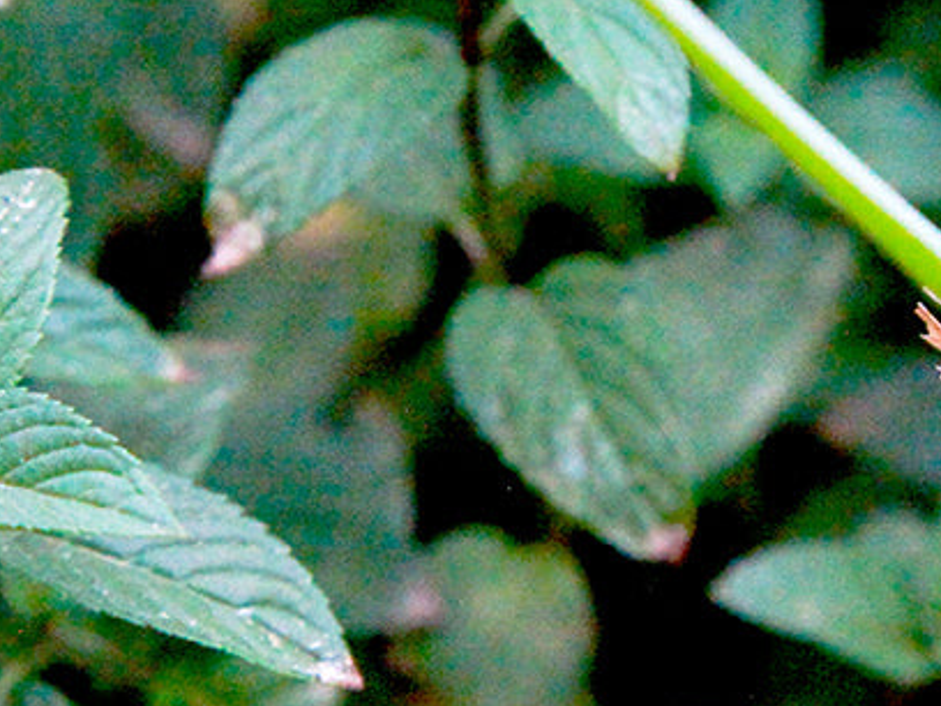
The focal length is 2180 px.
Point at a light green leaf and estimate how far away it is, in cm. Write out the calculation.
Location: (644, 370)
Opposite edges: (492, 441), (847, 268)
Apparent size = sqrt((847 - 492)**2 + (441 - 268)**2) = 395 px
Physical size ~ 5.3 cm
Distance = focal length * physical size / apparent size = 2180 * 5.3 / 395 = 29.3 cm
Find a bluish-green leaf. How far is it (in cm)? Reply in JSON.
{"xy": [194, 582], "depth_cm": 22.6}
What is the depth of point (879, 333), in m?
0.340
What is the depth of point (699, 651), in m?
0.330
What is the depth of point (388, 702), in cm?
31.2
